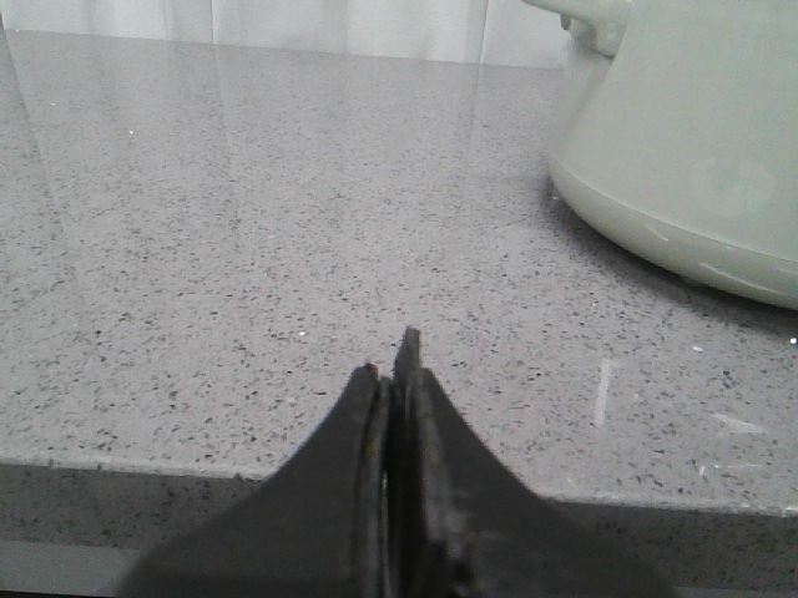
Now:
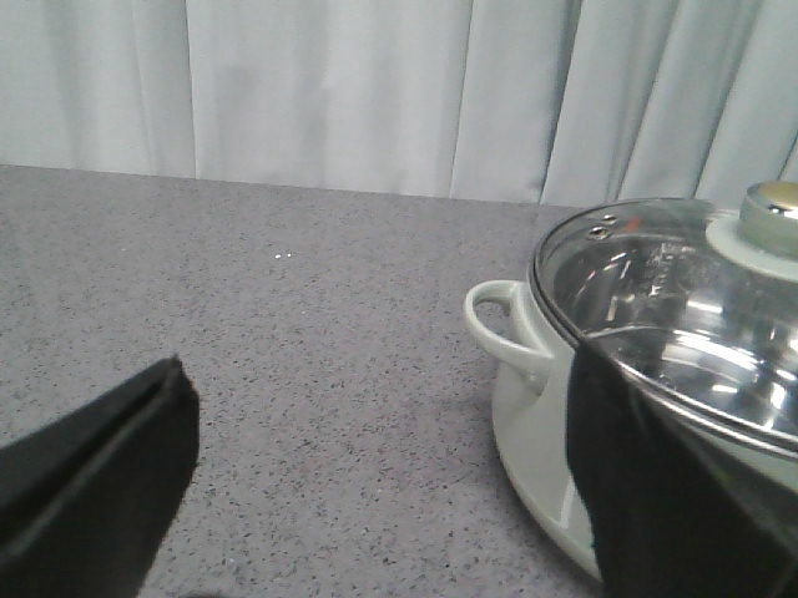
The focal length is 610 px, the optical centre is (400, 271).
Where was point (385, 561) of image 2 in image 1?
[434, 269]
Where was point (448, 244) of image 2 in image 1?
[482, 89]
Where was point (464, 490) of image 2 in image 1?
[517, 230]
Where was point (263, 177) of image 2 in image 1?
[284, 43]
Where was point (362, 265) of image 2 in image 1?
[391, 98]
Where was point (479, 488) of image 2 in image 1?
[534, 230]
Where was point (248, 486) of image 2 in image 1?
[277, 219]
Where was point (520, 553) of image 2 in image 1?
[586, 270]
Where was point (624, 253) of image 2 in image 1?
out of view
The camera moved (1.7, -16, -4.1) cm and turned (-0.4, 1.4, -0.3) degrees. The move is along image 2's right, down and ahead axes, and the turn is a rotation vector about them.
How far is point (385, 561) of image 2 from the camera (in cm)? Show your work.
Match in image 1: (434, 269)
Lens distortion: small
Without the rotation = (434, 269) rotated by (0.4, -1.4, 0.3) degrees = (419, 265)
Disparity in y = 265 − 561 = -296 px
Pixels from centre = 265 − 271 = -6 px
Depth = (focal length × move down − pixels from centre × move ahead) / disparity = (610 × (-16) − (-6) × (-4.1)) / (-296) = (-9760 − 24.6) / (-296) = -9784.6 / (-296) = 33.1 cm
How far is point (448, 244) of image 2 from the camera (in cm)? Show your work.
Match in image 1: (482, 89)
Lens distortion: small
Without the rotation = (482, 89) rotated by (0.4, -1.4, 0.3) degrees = (468, 85)
Disparity in y = 85 − 244 = -159 px
Pixels from centre = 85 − 271 = -186 px
Depth = (focal length × move down − pixels from centre × move ahead) / disparity = (610 × (-16) − (-186) × (-4.1)) / (-159) = (-9760 − 762.6) / (-159) = -10522.6 / (-159) = 66.2 cm
